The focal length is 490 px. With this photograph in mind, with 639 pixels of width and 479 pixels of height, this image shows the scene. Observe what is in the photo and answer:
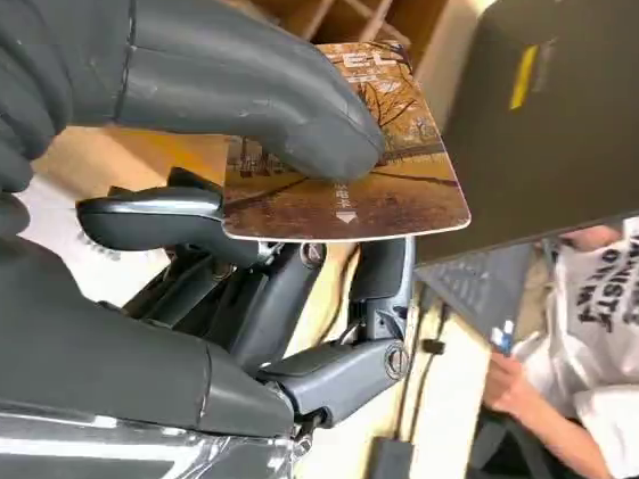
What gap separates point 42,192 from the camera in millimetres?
254

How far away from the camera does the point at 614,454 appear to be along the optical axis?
67.5cm

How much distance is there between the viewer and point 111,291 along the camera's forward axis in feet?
0.90

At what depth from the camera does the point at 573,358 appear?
30.04 inches

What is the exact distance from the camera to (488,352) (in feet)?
2.01

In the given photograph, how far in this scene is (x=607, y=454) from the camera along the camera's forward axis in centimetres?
67.9
